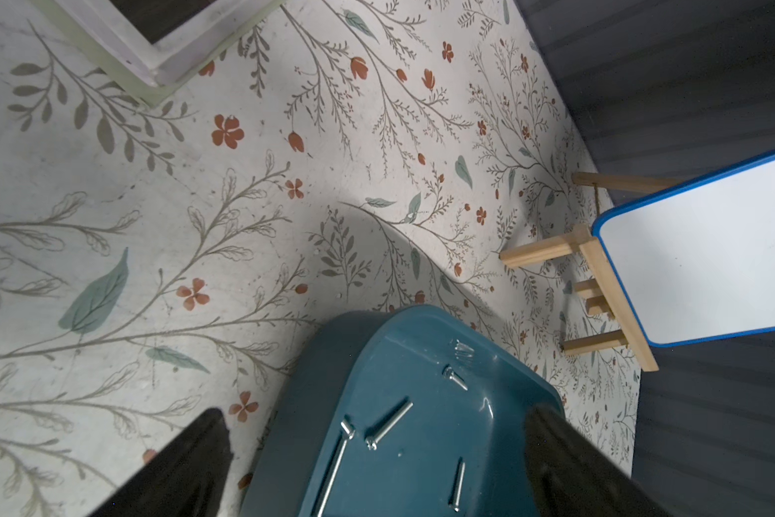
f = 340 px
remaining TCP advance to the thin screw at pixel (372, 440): 7.6 centimeters
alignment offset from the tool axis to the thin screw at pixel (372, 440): left by 0.0 centimeters; down by 12.4 centimeters
